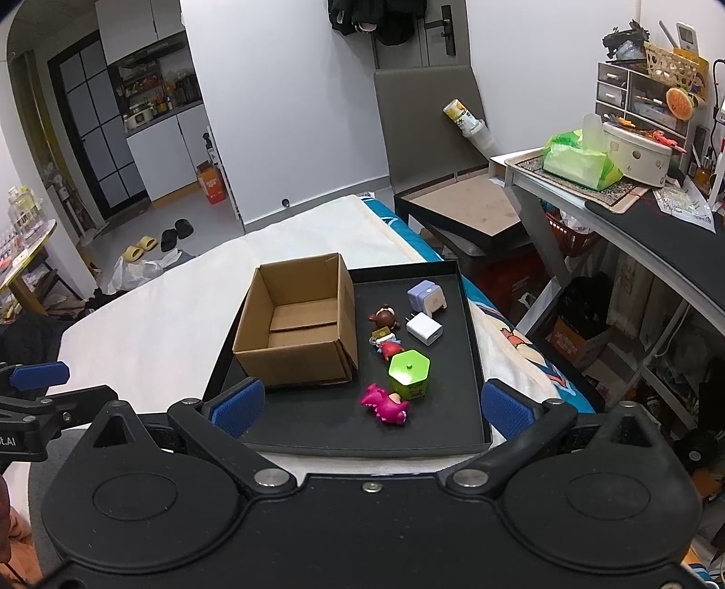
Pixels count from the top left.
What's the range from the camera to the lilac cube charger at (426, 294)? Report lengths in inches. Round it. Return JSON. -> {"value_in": 21}
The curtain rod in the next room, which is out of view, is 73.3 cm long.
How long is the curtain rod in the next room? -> The curtain rod in the next room is 73.3 cm long.
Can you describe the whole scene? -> A black gripper with blue pads reaches toward a dark tray holding an open box and several small colourful items. The tray rests on a white covering, with a chair and a cluttered desk to the right. A doorway on the left leads to an area with white cabinets and slippers on the floor.
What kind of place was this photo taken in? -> A cluttered room in a home
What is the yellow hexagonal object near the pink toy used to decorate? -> The hexagonal object near the pink toy is green, not yellow, and the photo doesn't show it decorating anything.
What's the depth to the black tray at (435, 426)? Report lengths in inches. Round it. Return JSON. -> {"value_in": 17}
